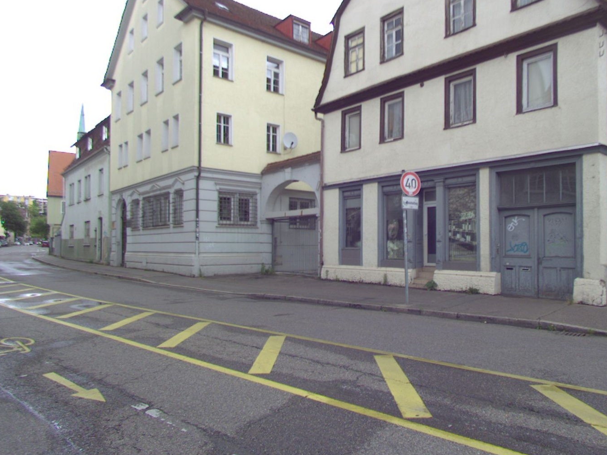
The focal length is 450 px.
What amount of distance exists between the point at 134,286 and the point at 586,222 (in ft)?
48.8

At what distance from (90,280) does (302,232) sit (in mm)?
9536

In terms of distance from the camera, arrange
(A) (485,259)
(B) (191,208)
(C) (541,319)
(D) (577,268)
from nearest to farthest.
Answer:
1. (C) (541,319)
2. (D) (577,268)
3. (A) (485,259)
4. (B) (191,208)

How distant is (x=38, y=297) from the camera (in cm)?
1326

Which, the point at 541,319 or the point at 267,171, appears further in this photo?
the point at 267,171

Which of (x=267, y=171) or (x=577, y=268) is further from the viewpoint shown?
(x=267, y=171)

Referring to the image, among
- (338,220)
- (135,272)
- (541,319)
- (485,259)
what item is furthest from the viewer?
(135,272)

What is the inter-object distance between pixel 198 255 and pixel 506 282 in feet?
41.1

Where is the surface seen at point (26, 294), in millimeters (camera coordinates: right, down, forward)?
(-8247, 1956, 14297)

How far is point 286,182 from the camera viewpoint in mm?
20060

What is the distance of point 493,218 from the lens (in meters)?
12.0

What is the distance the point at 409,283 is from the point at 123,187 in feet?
61.9

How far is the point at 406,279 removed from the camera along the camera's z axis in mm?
14155

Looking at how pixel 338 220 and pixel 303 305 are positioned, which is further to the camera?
pixel 338 220

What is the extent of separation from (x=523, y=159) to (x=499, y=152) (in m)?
0.75

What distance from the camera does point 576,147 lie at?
33.7ft

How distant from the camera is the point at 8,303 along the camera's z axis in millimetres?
11907

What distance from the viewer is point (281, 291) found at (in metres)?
14.4

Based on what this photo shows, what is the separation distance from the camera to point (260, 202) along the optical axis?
70.1 feet

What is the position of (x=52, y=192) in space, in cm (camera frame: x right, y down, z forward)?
(-2999, -409, 5736)

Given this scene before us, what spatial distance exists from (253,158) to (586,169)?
14251 millimetres

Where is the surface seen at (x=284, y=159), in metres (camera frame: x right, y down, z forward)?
(-0.87, -3.19, 22.03)

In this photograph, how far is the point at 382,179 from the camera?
597 inches
